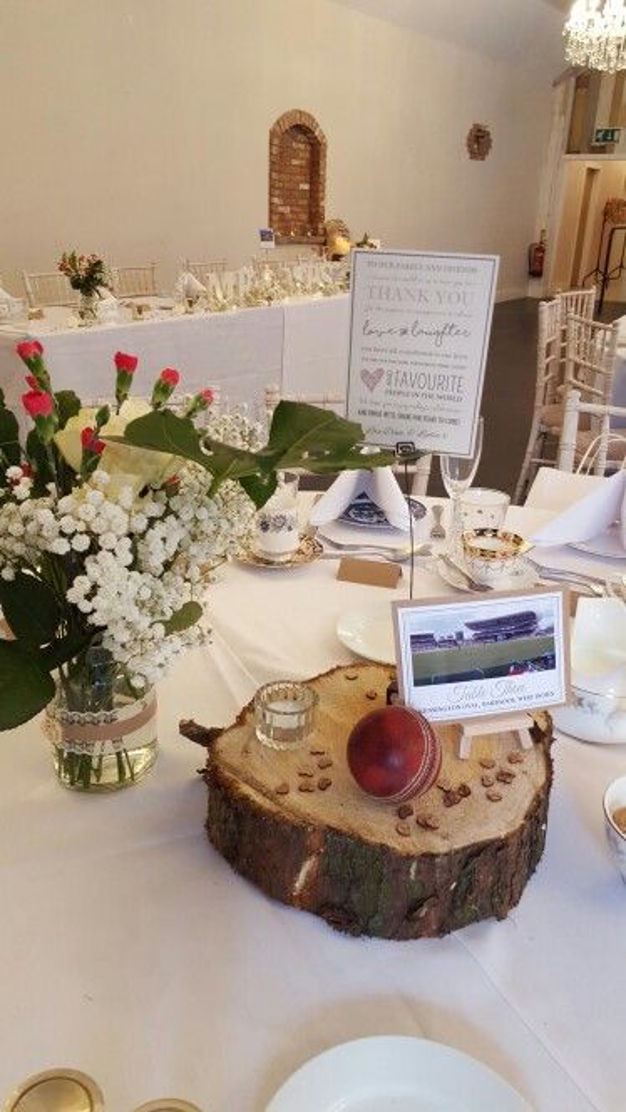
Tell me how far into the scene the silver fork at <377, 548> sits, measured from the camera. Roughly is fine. 1.38 m.
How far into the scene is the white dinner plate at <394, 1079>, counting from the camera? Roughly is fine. It's roughly 0.75 m from the lens.
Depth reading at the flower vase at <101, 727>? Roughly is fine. Somewhere near 0.93 m.
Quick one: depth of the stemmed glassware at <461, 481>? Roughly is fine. Roughly 1.33 m from the viewpoint.
